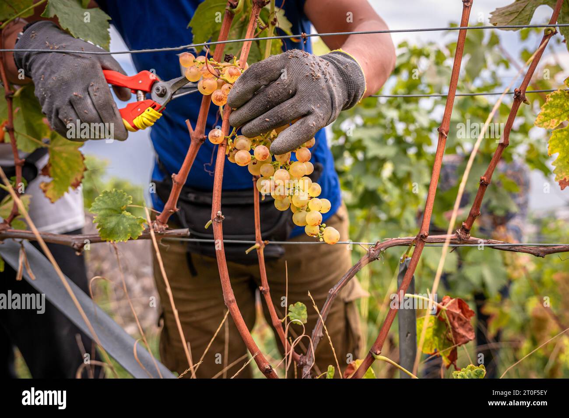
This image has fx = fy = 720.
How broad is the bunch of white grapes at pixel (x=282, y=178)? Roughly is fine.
About 102 mm, judging by the image.
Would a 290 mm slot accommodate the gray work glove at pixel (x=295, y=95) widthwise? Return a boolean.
true
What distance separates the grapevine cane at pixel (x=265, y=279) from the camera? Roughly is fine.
About 1061 mm.
